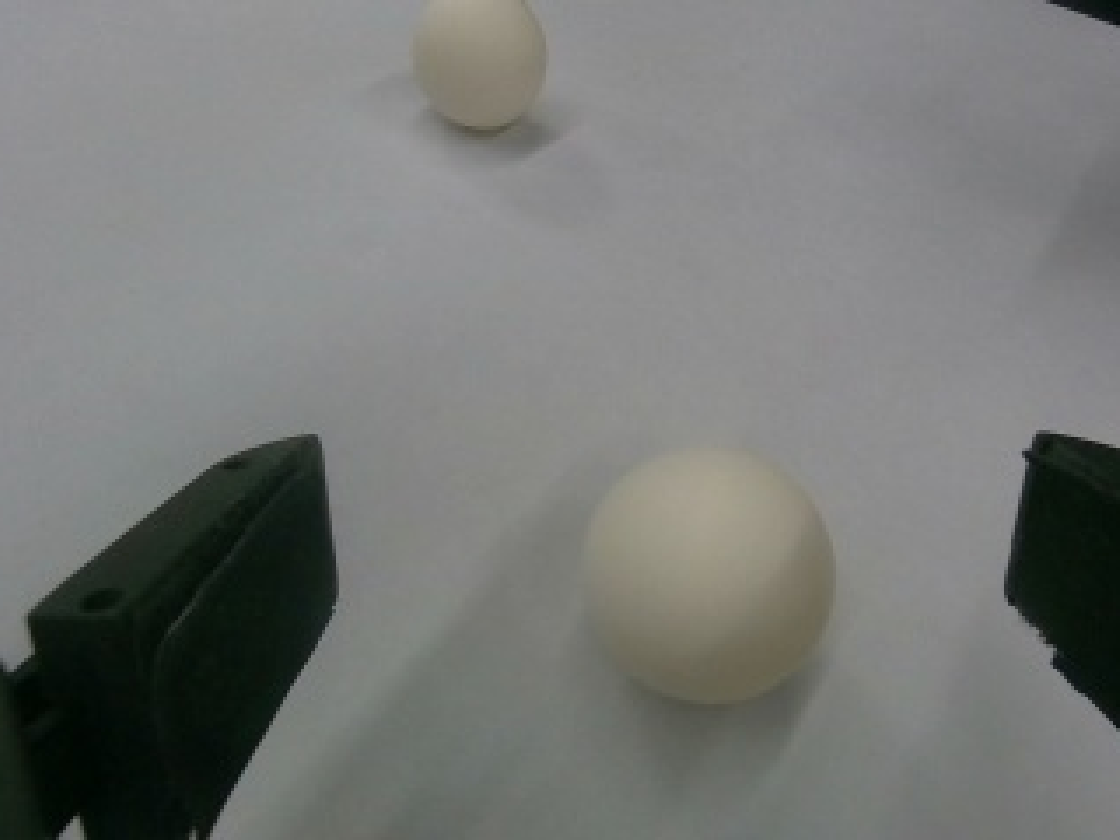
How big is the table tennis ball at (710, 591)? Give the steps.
Real size ≈ 3.7 cm
Edges: (710, 453), (710, 701)
Apparent size = 701 - 453 = 248 px
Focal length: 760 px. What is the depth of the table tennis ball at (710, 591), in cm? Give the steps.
Distance = focal length · real size / apparent size = 760 · 3.7 / 248 = 11.3 cm
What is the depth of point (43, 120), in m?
0.206
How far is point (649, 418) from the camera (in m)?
0.167
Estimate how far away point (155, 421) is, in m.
0.148
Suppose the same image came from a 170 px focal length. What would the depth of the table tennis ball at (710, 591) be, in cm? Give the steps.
Distance = focal length · real size / apparent size = 170 · 3.7 / 248 = 2.5 cm
